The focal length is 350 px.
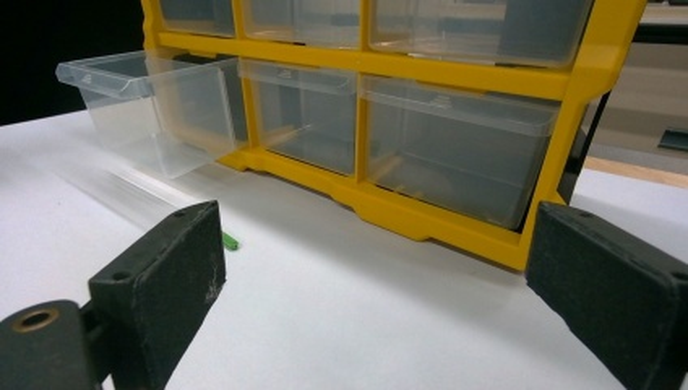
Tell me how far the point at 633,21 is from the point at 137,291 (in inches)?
7.67

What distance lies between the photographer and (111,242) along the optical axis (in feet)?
0.813

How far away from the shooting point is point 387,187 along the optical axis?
0.874ft

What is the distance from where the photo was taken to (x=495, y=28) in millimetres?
179

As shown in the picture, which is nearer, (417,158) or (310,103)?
(417,158)

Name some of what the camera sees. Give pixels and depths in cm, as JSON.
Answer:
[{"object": "organizer", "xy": [455, 212], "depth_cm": 23.8}]

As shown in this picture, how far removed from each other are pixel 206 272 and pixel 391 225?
0.594ft

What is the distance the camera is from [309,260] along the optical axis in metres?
0.230

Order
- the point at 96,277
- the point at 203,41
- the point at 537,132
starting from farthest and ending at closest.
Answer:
the point at 203,41 → the point at 537,132 → the point at 96,277

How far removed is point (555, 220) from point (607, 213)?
25.1 centimetres

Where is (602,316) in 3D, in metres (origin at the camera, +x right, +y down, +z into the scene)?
(0.054, 0.025, 0.072)

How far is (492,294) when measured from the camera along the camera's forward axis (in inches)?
7.92

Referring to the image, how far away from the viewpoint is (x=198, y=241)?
0.082m

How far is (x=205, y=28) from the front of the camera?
31.5 cm

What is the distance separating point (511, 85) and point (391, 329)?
13.8 cm

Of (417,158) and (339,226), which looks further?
(339,226)

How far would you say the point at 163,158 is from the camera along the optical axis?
0.270 meters

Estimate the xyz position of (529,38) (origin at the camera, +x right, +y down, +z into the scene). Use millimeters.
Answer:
(91, -77, 172)
